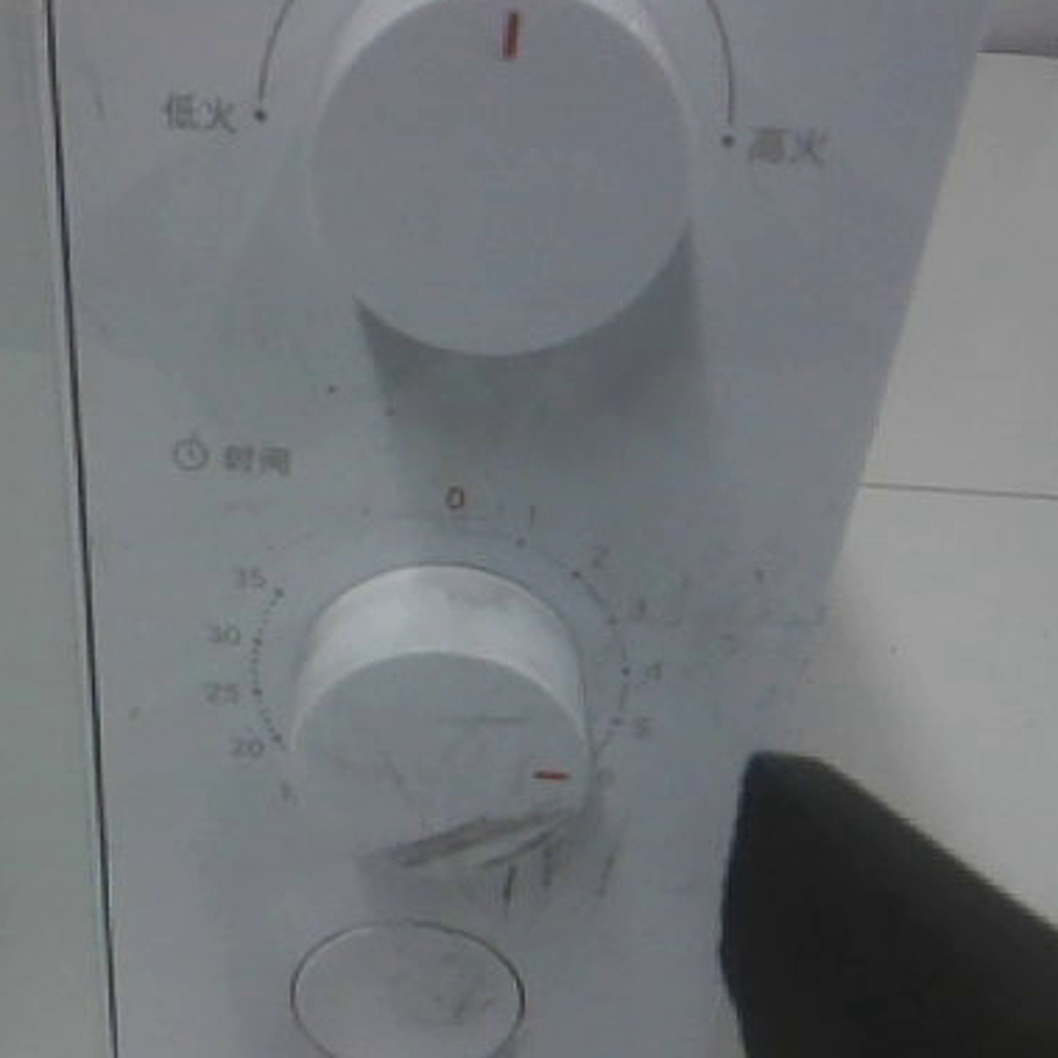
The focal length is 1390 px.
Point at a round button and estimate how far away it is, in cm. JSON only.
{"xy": [408, 1006], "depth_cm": 21.8}
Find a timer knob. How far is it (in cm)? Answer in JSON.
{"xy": [442, 704], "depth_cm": 16.6}
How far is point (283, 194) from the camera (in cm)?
15.1
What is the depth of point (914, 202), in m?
0.15
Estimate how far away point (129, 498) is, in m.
0.17
